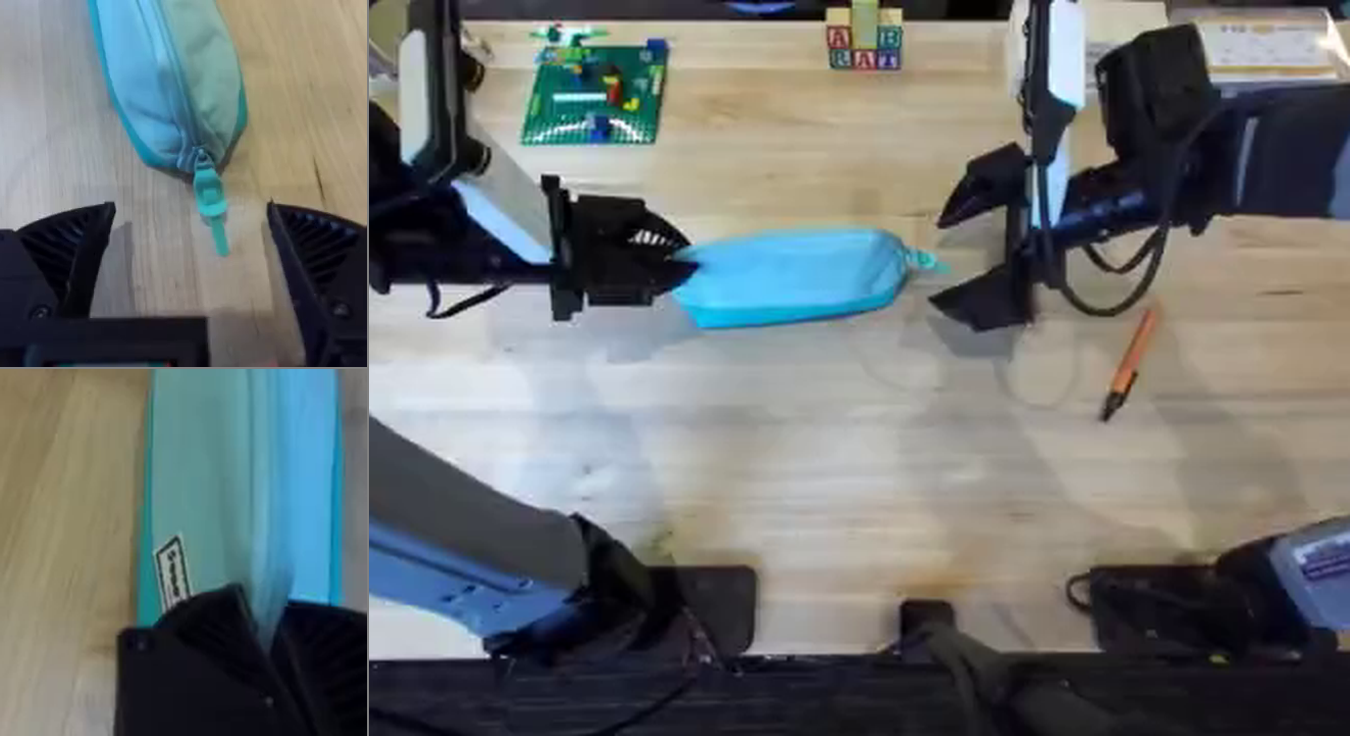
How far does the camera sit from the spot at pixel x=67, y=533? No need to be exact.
Estimated at 0.30 m.

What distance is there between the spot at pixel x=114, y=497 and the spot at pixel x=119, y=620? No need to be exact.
Around 0.06 m, point to point.

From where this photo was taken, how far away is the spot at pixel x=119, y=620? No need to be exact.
Roughly 0.28 m.

